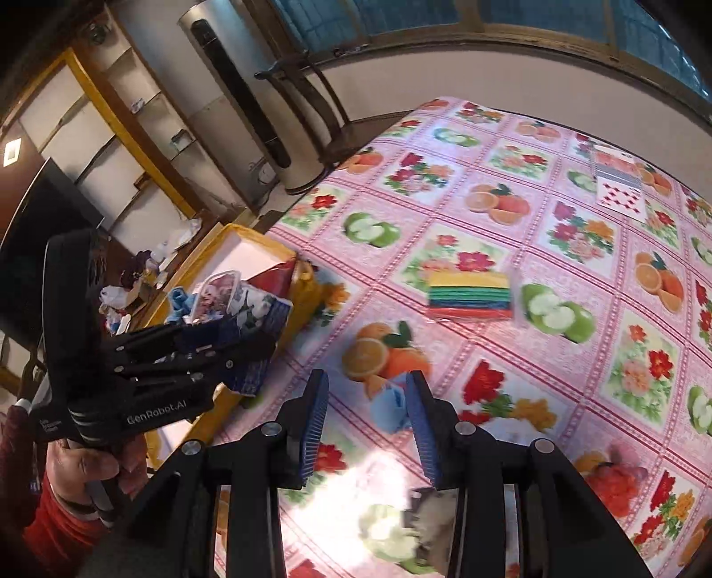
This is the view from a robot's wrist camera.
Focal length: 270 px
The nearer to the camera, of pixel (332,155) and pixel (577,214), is pixel (577,214).
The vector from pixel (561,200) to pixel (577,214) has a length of 3 cm.
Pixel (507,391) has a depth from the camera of 20 cm.
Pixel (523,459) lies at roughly 6 cm from the camera.
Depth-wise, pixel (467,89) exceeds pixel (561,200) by 60 cm.
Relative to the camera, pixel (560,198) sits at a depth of 27 cm.
